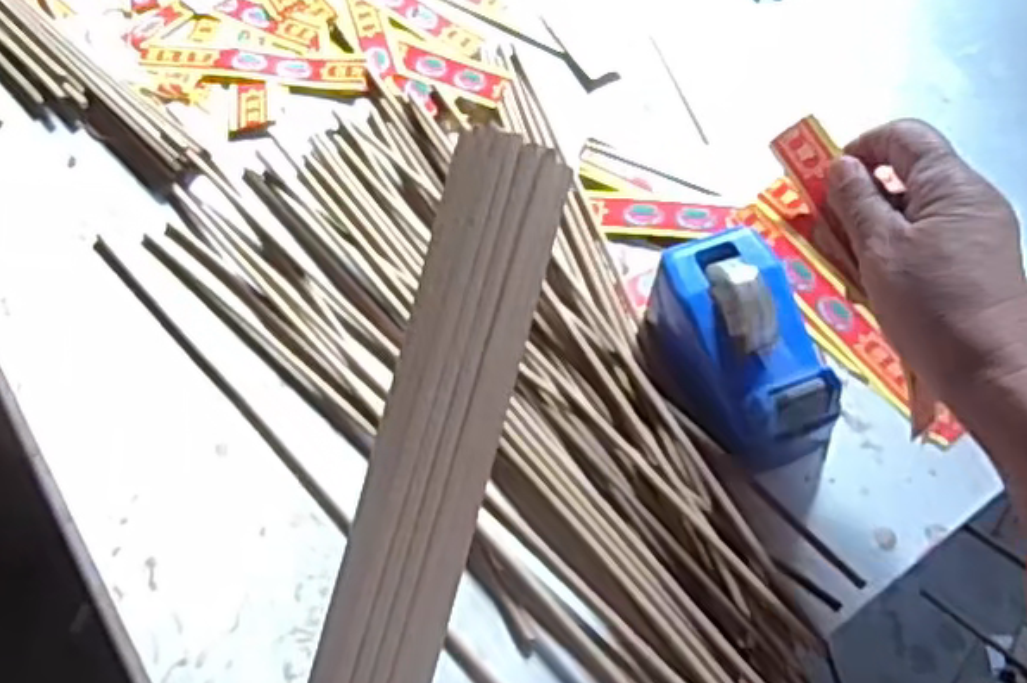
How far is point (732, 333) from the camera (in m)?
0.446
